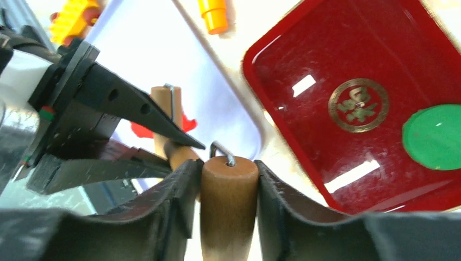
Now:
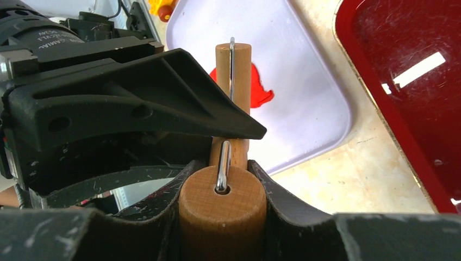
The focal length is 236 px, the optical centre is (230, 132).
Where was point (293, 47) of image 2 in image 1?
[210, 83]
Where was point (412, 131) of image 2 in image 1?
[301, 145]
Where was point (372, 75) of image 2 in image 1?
[271, 106]
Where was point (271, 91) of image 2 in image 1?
[194, 120]
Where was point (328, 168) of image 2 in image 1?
hidden
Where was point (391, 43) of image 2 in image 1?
[280, 84]
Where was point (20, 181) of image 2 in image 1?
moved
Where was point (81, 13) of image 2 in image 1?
out of view
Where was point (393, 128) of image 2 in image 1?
[289, 144]
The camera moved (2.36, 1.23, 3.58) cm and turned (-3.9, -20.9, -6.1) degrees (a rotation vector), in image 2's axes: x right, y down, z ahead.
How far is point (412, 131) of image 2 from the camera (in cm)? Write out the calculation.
Match in image 1: (301, 145)
Lens distortion: small
Without the rotation = (301, 145) rotated by (3.9, 20.9, 6.1) degrees = (410, 144)
Parallax in y = 144 - 131 = 13 px
Pixels from centre = 144 - 132 = 12 px
Depth = (focal length * move down - pixels from centre * move ahead) / parallax = (236 * 1.23 - 12 * 3.58) / 13 = (290.28 - 42.96) / 13 = 247.32 / 13 = 19.0 cm
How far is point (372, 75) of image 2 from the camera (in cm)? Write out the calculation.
Match in image 1: (271, 106)
Lens distortion: small
Without the rotation = (271, 106) rotated by (3.9, 20.9, 6.1) degrees = (375, 95)
Parallax in y = 95 - 75 = 20 px
Pixels from centre = 95 - 132 = -37 px
Depth = (focal length * move down - pixels from centre * move ahead) / parallax = (236 * 1.23 - (-37) * 3.58) / 20 = (290.28 - (-132.46)) / 20 = 422.74 / 20 = 21.1 cm
